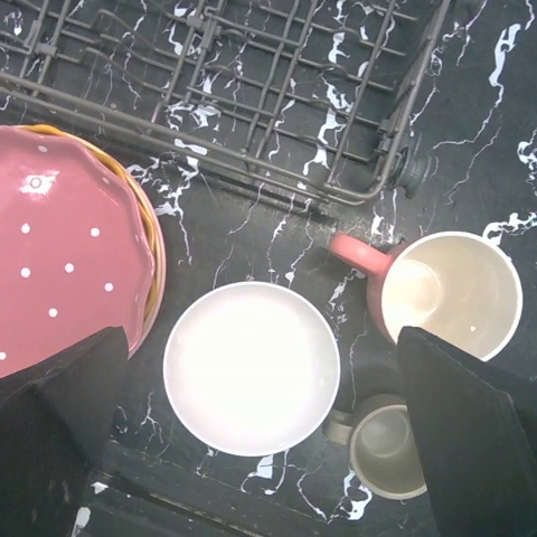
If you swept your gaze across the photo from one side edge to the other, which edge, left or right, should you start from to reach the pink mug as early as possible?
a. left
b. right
b. right
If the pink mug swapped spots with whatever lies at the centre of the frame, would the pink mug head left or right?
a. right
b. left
b. left
